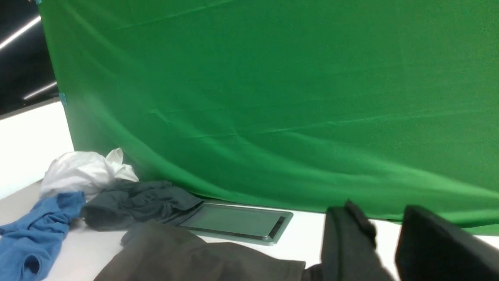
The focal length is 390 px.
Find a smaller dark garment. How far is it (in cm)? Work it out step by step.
Pixel: (131, 203)
Opposite edges: (82, 207), (197, 198)
Apparent size = sqrt((197 - 82)^2 + (207 - 198)^2) = 115 px
Physical size ≈ 24.7 cm
Distance = focal length * physical size / apparent size = 390 * 24.7 / 115 = 83.8 cm
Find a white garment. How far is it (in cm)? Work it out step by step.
Pixel: (80, 171)
Opposite edges: (43, 178), (133, 171)
Apparent size = sqrt((133 - 43)^2 + (178 - 171)^2) = 90 px
Physical size ≈ 20.7 cm
Distance = focal length * physical size / apparent size = 390 * 20.7 / 90 = 89.7 cm
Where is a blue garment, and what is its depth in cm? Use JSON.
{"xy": [23, 257], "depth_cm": 73.8}
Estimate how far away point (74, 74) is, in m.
1.00
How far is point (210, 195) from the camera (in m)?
0.89
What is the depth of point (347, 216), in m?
0.10
